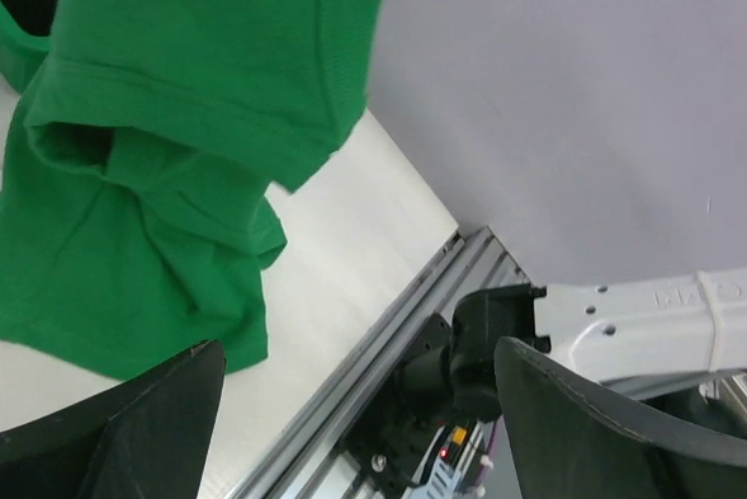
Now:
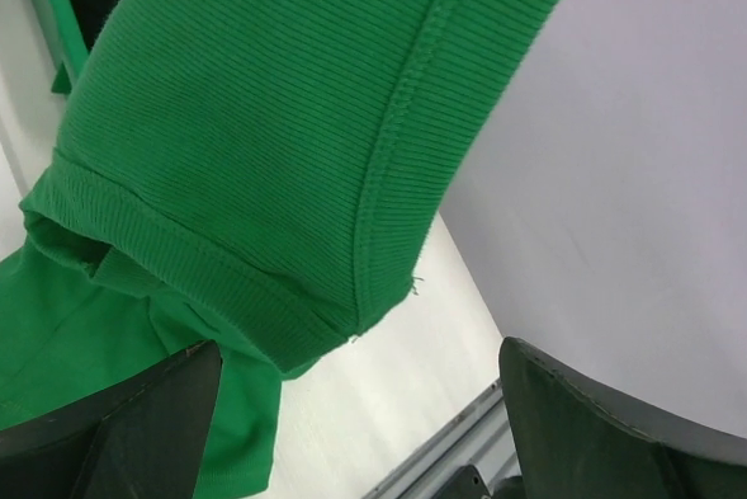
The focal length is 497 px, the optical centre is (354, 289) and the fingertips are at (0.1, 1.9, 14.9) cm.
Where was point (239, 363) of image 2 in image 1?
[223, 257]
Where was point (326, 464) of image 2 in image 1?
[314, 328]
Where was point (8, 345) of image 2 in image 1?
[19, 274]
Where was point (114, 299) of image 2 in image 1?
[109, 211]
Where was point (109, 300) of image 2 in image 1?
[103, 215]
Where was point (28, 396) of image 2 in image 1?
[52, 314]
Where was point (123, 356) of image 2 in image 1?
[122, 268]
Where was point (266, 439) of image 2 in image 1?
[259, 317]
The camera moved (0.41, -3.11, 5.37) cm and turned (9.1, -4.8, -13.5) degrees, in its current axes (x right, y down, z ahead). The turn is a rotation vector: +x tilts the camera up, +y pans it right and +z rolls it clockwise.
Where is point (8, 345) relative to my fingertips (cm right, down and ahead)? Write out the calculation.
Match in image 1: (19, 274)
Lens distortion: small
With the camera's turn undone = (19, 274) rotated by (-9.1, 4.8, 13.5) degrees = (80, 282)
Disparity in x = 80 − 8 = 72 px
Pixels from centre = 80 − 354 = -274 px
Depth = (focal length × move right − pixels from centre × move ahead) / disparity = (497 × 0.41 − (-274) × 5.37) / 72 = (203.77 − (-1471.38)) / 72 = 1675.15 / 72 = 23.3 cm
Right of the camera ≈ -16.5 cm
Down from the camera ≈ 2.7 cm
Offset = (right, down, depth) − fingertips = (-16.5, 2.7, 23.3) − (0.1, 1.9, 14.9) = (-16.6, 0.8, 8.4) cm
If I closed now, would that point be between the fingertips? no
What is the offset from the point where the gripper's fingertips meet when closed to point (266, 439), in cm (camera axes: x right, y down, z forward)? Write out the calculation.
Match in image 1: (259, 317)
Lens distortion: small
With the camera's turn undone = (259, 317) rotated by (-9.1, 4.8, 13.5) degrees = (287, 378)
Disparity in y = 378 − 439 = -61 px
Pixels from centre = 378 − 289 = 89 px
Depth = (focal length × move down − pixels from centre × move ahead) / disparity = (497 × (-3.11) − 89 × 5.37) / (-61) = (-1545.67 − 477.93) / (-61) = -2023.6 / (-61) = 33.2 cm
Right of the camera = (x − centre x) × depth / focal length = (266 − 354) × 33.2 / 497 = -5.9 cm
Down from the camera = (y − centre y) × depth / focal length = (439 − 289) × 33.2 / 497 = 10.0 cm
Offset = (right, down, depth) − fingertips = (-5.9, 10.0, 33.2) − (0.1, 1.9, 14.9) = (-6.0, 8.1, 18.3) cm
If I closed now, would that point be between the fingertips? no
